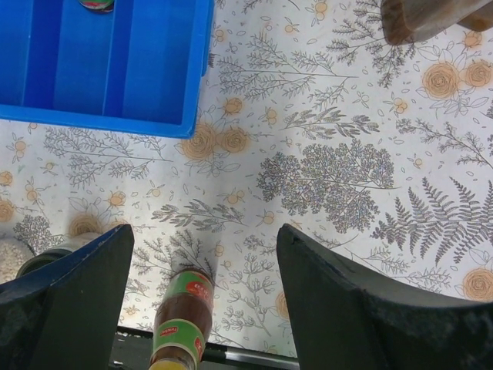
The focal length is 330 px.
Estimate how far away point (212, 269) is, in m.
0.394
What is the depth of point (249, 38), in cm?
37.7
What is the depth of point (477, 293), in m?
0.381
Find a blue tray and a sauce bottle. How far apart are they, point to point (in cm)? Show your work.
Blue tray: pixel (35, 61), depth ≈ 34.3 cm
Sauce bottle: pixel (184, 312), depth ≈ 27.8 cm
Gap across the image ≈ 28.4 cm
Depth gap = 34.3 - 27.8 = 6.5 cm
Total distance = √(gap across the image² + depth gap²) = √(28.4² + 6.5²) = 29.1 cm
